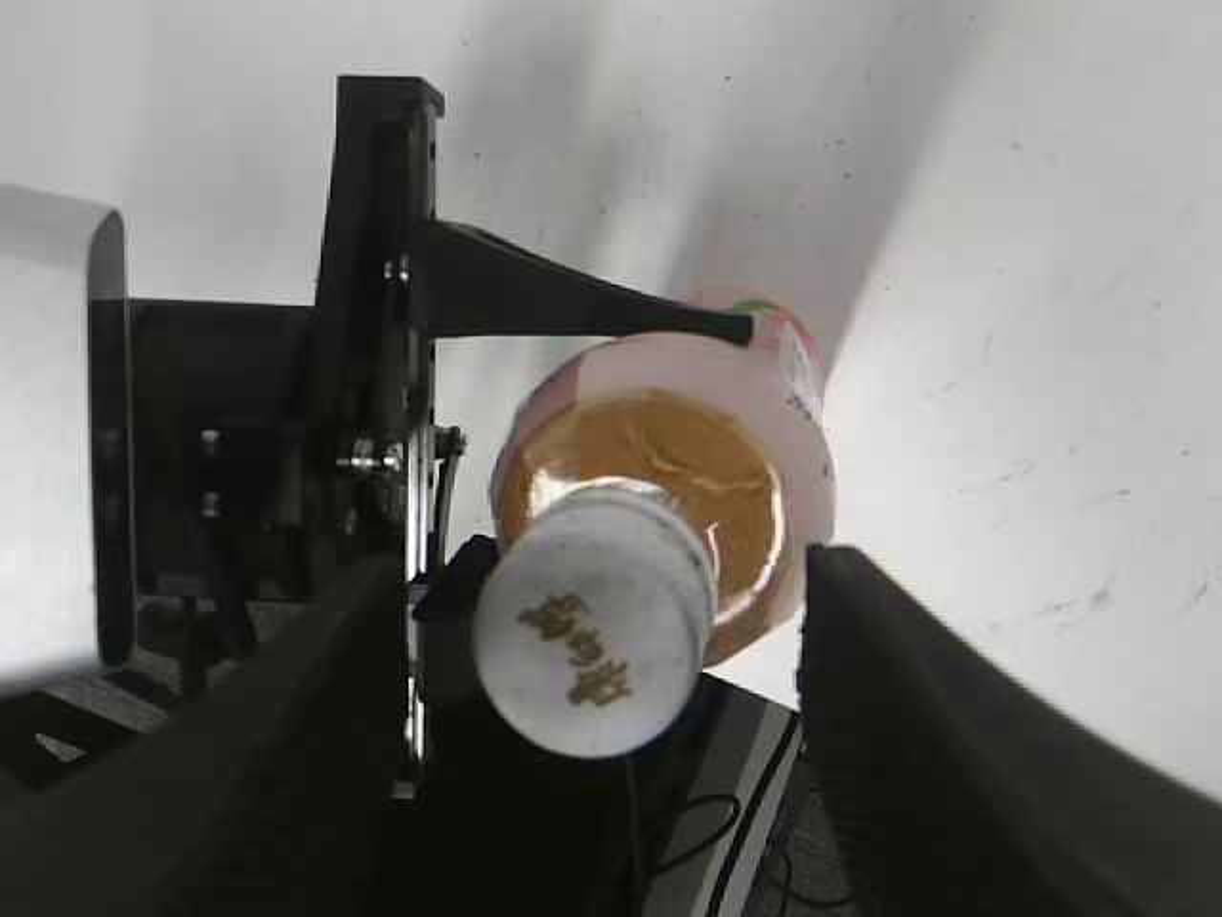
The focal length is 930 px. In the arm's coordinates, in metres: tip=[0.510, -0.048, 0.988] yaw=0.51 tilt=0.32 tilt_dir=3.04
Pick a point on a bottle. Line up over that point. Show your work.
Bottle: at (764, 409)
Where the gripper would land: (606, 620)
Gap right in the picture ≈ 0.016 m
Gap up in the picture ≈ 0.019 m
Picture right, in the arm's axes = (cos(yaw), sin(yaw)) = (cos(0.51), sin(0.51)) = (0.873, 0.488)
Picture up, in the arm's axes = (-sin(yaw), cos(yaw)) = (-0.488, 0.873)
Move = gap right · picture right + gap up · picture up = 0.016 · (0.873, 0.488) + 0.019 · (-0.488, 0.873) = (0.005, 0.024) m
Target = tip + move = (0.510, -0.048) + (0.005, 0.024) = (0.515, -0.024) m
Length of the move = √(0.005² + 0.024²) = 0.025 m
Lined up before moving (within 0.02 m)? 0.025 ≥ 0.02, so no
